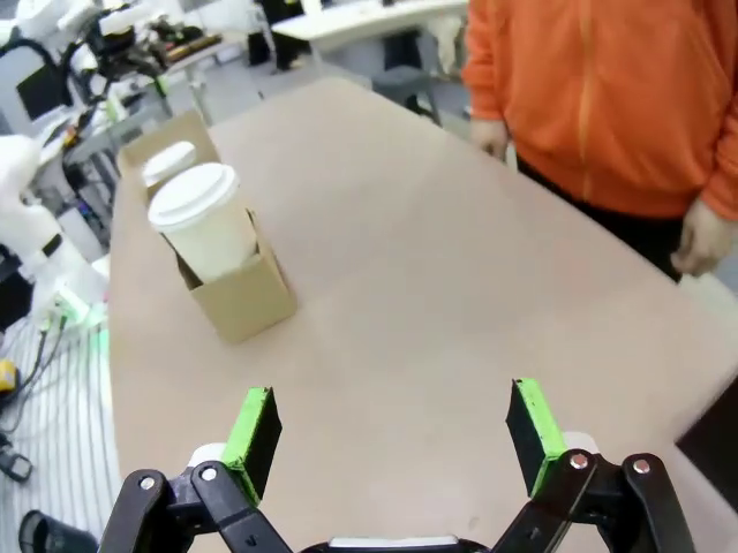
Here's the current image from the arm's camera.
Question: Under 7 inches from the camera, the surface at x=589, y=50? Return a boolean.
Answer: False

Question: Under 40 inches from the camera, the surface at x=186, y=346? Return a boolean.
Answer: True

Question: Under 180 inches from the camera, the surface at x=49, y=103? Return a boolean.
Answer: True

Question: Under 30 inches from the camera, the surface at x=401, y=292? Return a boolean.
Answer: True

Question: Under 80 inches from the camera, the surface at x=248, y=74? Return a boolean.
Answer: False

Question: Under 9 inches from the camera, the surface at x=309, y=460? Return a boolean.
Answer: False

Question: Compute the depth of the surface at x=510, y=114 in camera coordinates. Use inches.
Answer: 20.4 inches

